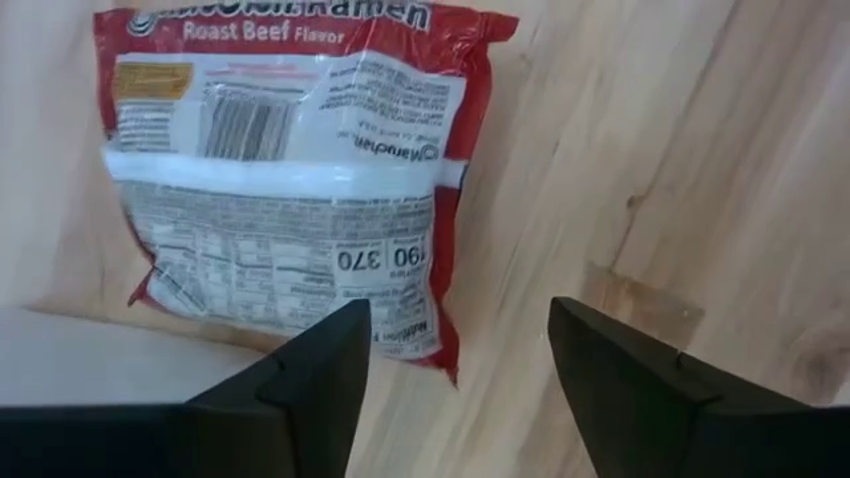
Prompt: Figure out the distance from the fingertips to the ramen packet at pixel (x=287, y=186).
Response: 2.5 in

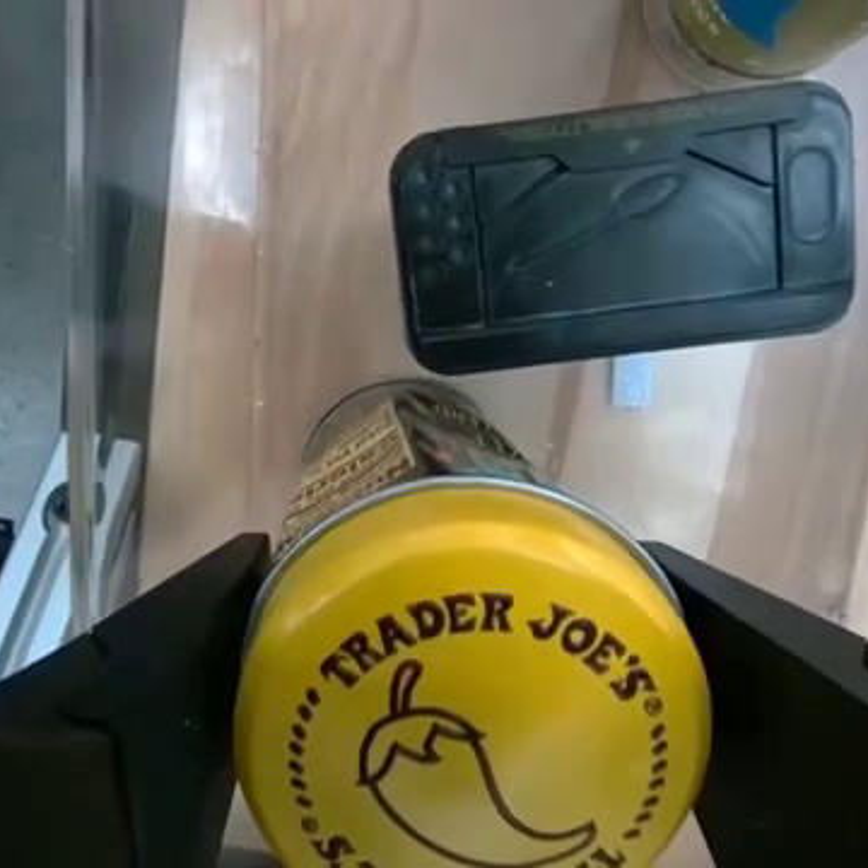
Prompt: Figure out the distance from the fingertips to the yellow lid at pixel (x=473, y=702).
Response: 1.5 in

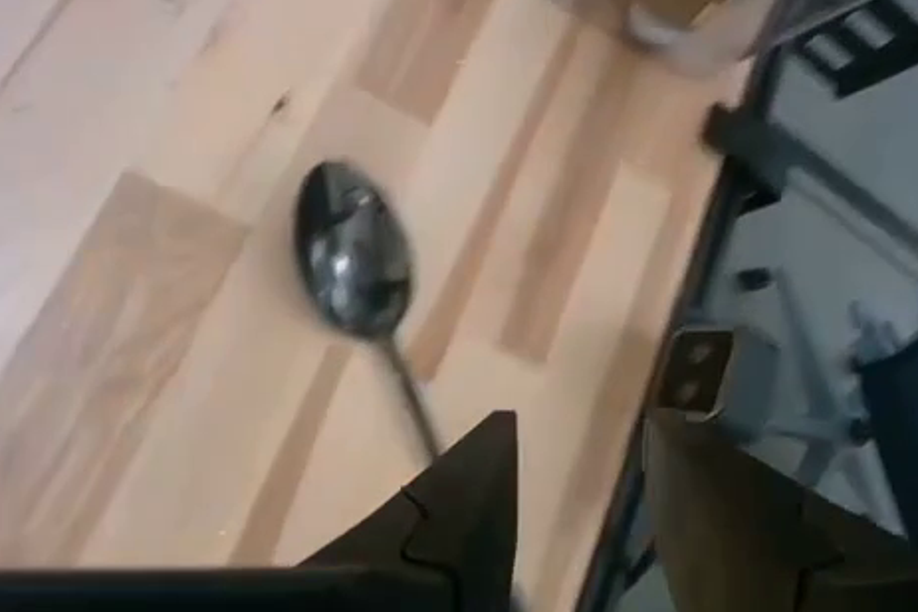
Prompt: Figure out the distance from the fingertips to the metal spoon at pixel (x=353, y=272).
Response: 6.1 in

